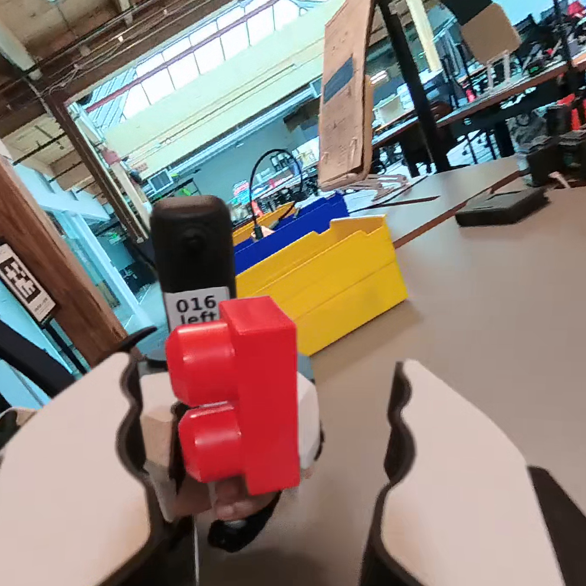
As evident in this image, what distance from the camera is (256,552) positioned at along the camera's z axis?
0.29 meters

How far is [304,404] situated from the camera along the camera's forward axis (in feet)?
0.61

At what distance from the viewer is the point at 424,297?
0.57 meters

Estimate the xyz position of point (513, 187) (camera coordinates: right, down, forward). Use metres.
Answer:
(0.357, -0.157, 0.846)

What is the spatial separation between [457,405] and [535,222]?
0.59 m

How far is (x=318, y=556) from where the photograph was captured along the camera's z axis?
261 millimetres

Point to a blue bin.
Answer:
(290,228)

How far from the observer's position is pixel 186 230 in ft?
0.89

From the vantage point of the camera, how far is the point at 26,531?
66mm

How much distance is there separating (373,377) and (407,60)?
1504mm

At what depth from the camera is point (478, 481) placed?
0.273ft

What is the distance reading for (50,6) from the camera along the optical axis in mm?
5263

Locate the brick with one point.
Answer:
[253,394]

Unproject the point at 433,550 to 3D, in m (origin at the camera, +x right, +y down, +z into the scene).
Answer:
(0.022, 0.040, 0.068)
